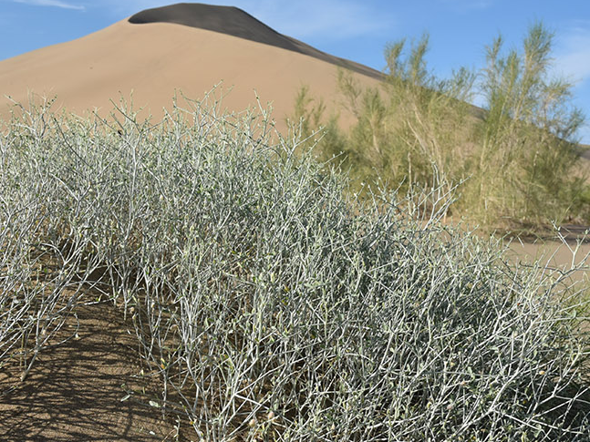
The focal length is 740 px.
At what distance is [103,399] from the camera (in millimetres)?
2918

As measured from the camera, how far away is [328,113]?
23.7 meters

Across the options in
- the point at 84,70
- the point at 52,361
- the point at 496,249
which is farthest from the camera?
the point at 84,70

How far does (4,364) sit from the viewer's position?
9.38 ft

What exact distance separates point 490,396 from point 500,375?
5.3 inches

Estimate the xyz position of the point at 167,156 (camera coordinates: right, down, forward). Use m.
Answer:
(-0.65, -0.33, 3.72)

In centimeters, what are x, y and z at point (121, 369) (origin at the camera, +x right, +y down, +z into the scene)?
(-74, 63, 307)

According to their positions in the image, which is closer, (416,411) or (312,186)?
(416,411)

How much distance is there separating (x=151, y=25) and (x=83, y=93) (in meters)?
11.2

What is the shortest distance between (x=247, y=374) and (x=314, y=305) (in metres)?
0.36

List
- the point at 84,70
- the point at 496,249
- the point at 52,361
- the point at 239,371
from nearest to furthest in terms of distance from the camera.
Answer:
1. the point at 239,371
2. the point at 52,361
3. the point at 496,249
4. the point at 84,70

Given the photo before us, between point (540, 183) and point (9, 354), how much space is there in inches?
490

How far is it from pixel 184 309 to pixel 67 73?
34.8 m

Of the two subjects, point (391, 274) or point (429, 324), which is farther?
point (391, 274)

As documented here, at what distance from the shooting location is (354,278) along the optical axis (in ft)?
10.2

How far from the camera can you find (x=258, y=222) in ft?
10.8

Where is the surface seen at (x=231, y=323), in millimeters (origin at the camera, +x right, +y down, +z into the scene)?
(-257, 411, 2945)

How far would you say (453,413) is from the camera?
2.81 m

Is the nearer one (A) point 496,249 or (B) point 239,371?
(B) point 239,371

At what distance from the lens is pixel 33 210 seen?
3010 millimetres

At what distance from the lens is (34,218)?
125 inches

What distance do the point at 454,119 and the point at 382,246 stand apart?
11056mm

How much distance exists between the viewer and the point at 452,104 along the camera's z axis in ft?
46.0
